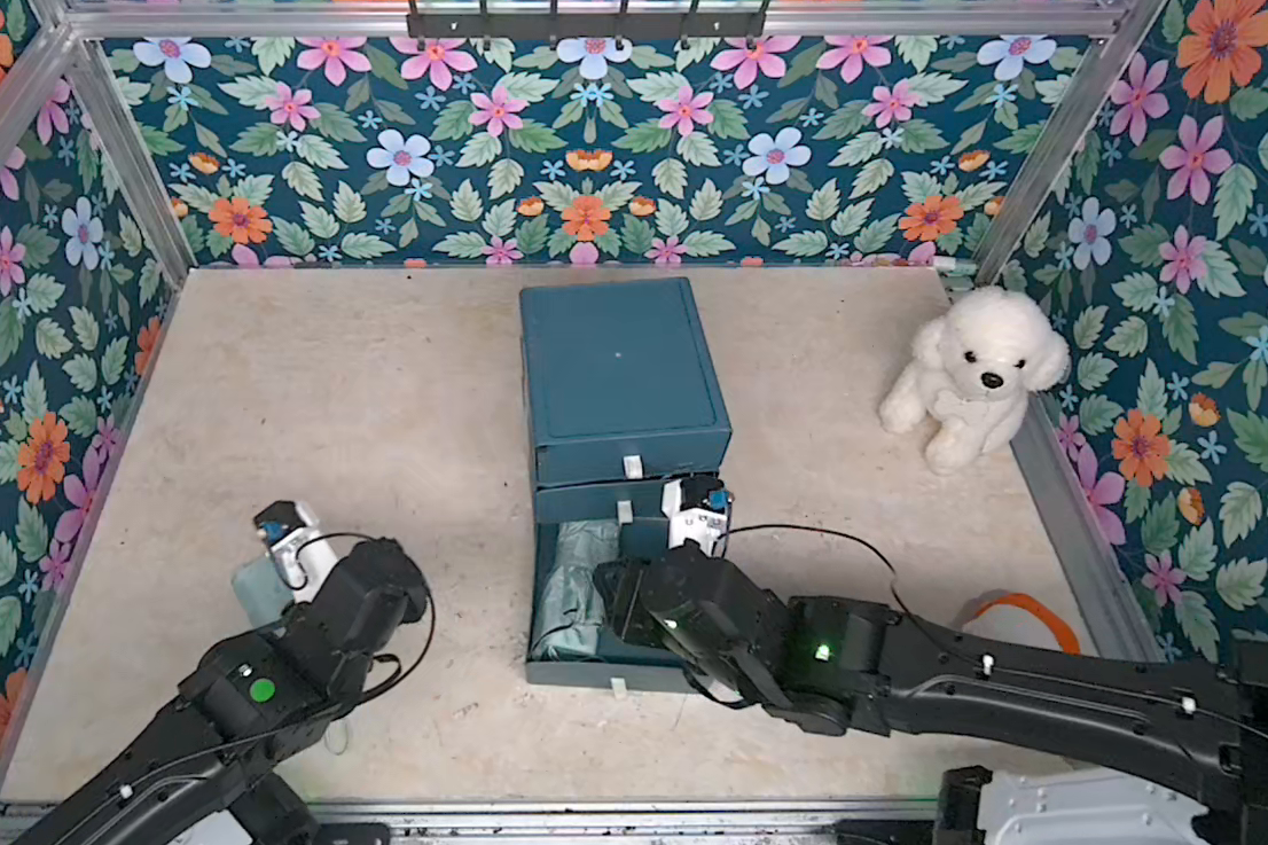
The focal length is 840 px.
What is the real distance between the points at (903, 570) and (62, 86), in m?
1.121
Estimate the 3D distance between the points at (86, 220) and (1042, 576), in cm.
120.3
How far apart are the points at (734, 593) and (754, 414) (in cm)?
52.4
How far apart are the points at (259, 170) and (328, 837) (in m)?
0.806
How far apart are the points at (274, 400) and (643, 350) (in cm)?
51.1
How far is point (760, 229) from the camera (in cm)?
121.2
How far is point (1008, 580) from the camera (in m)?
0.940
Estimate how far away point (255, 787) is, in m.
0.545
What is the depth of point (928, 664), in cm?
52.3
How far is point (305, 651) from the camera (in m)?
0.592
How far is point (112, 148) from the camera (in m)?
1.073
